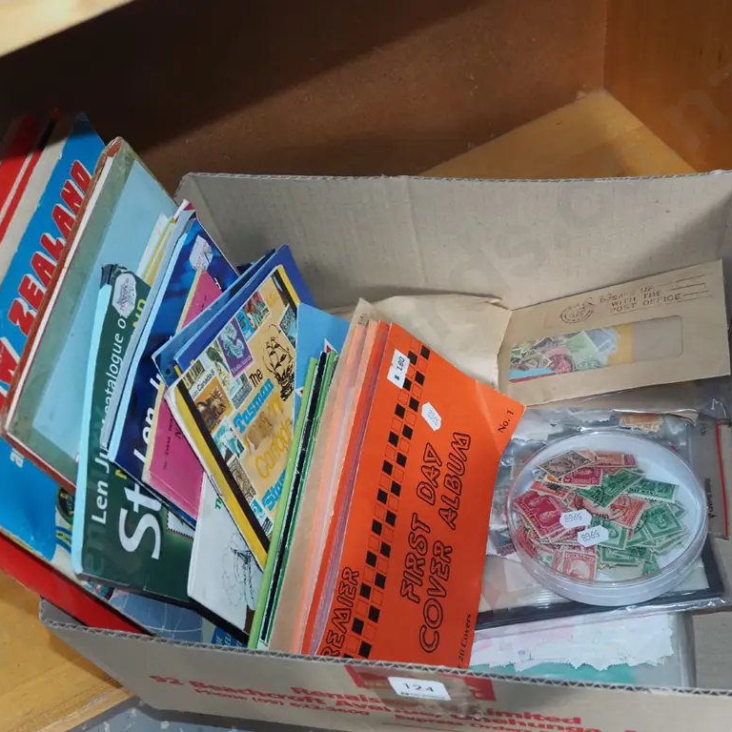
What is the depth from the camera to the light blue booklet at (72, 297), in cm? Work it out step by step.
Edge pixels: (141, 159), (30, 460)
Physical size parallel to the image plane ≈ 21.1 cm
Size in pixels = √((141 − 30)² + (460 − 159)²) = 321 px
Focal length ≈ 900 px
Distance = focal length × physical size ÷ size in pixels = 900 × 21.1 ÷ 321 = 59.2 cm
